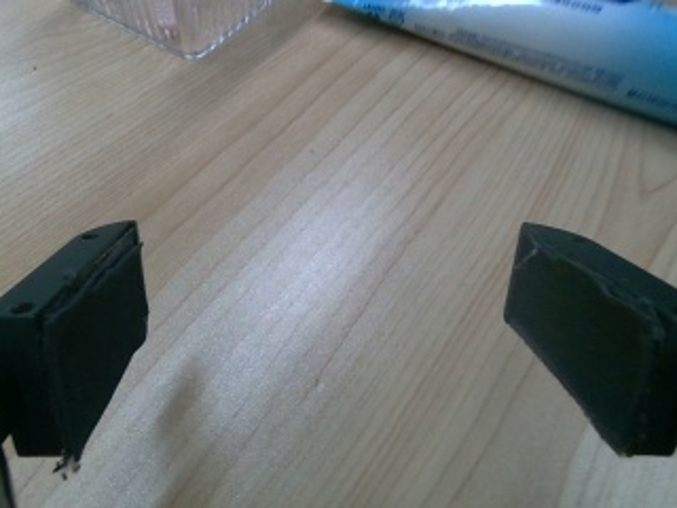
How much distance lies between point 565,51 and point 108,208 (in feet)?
0.593

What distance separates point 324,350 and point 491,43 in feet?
0.480

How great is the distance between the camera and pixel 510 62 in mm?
197

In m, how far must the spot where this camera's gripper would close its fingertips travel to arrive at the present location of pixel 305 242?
0.040

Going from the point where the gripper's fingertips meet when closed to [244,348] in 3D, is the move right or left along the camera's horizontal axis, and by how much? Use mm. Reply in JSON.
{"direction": "left", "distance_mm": 27}

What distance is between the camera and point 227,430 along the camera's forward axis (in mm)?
118

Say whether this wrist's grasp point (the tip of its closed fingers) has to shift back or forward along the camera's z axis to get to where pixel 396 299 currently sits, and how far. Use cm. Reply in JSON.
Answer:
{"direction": "forward", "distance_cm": 3.1}

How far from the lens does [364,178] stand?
16.6 centimetres

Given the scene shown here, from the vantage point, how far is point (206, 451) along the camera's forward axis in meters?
0.115

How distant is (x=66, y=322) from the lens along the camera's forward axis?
2.60 inches

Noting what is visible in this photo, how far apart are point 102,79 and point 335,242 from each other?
0.389ft

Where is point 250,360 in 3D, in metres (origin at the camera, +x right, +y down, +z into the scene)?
(-0.025, 0.030, 0.128)

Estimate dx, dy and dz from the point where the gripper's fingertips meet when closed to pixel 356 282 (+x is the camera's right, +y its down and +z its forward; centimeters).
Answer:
(0.5, 0.7, 3.3)

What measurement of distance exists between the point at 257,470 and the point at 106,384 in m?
0.052

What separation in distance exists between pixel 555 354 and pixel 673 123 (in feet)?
0.533

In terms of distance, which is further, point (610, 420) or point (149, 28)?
point (149, 28)

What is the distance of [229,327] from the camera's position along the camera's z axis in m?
0.132

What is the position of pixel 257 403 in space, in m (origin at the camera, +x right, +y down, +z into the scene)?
(-0.022, 0.040, 0.123)

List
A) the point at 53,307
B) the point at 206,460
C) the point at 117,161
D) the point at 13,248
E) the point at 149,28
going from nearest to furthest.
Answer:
the point at 53,307 → the point at 206,460 → the point at 13,248 → the point at 117,161 → the point at 149,28

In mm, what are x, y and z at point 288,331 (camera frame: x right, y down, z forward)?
(-15, 23, 134)

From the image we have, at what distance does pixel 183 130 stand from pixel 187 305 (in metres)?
0.073

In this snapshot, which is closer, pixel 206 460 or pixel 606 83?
pixel 206 460

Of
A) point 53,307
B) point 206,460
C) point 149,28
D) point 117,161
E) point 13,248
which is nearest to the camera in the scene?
point 53,307

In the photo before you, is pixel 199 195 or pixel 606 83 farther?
pixel 606 83

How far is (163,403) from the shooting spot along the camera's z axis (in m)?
0.119

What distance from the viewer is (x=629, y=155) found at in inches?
7.38

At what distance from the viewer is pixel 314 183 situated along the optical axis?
0.535ft
